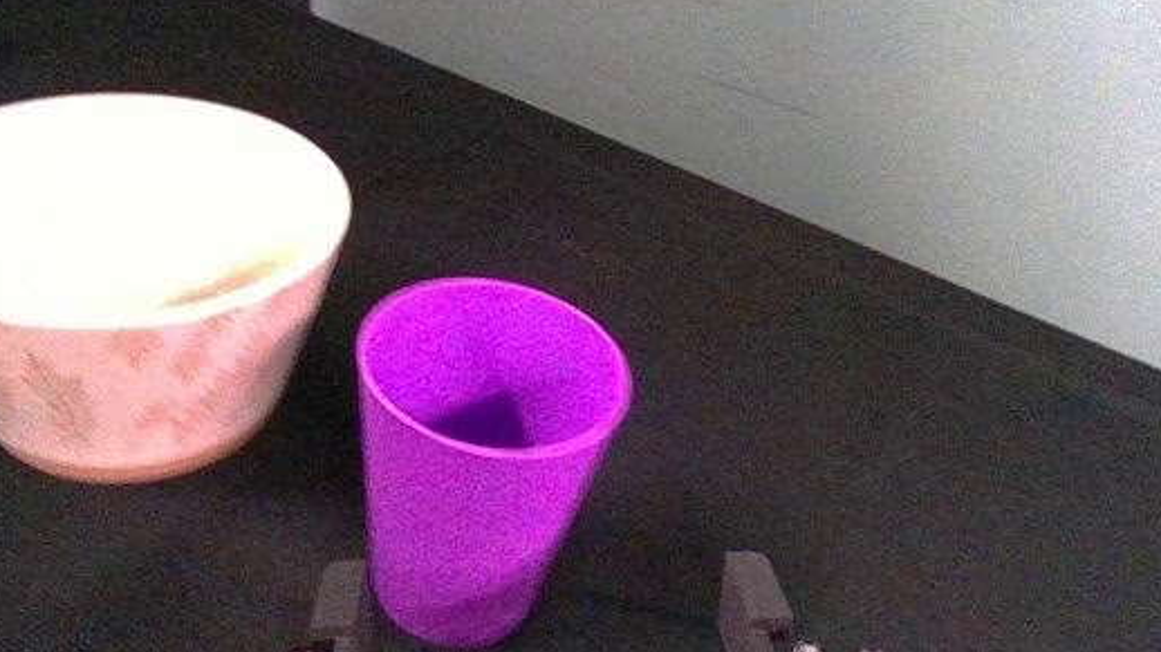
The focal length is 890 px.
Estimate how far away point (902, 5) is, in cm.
67.3
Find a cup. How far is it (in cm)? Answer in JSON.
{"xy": [487, 462], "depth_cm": 18.2}
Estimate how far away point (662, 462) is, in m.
0.31
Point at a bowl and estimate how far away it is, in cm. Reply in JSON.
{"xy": [104, 281], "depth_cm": 32.0}
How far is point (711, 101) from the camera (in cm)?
79.1
